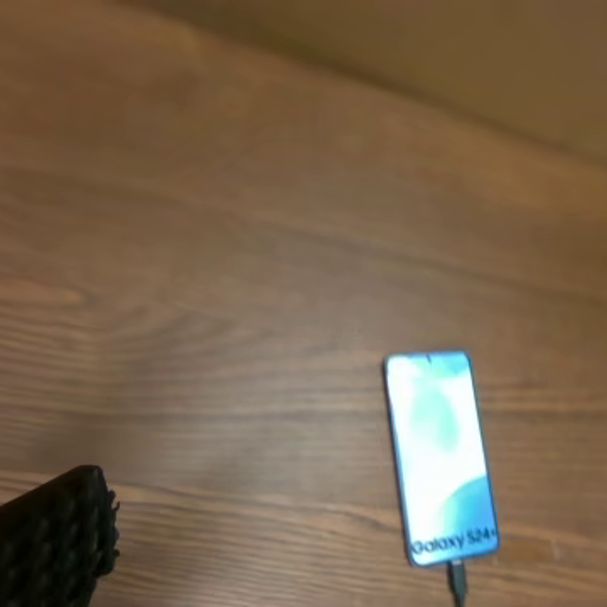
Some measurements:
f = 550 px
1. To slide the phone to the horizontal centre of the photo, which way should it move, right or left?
left
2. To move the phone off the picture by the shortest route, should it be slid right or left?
right
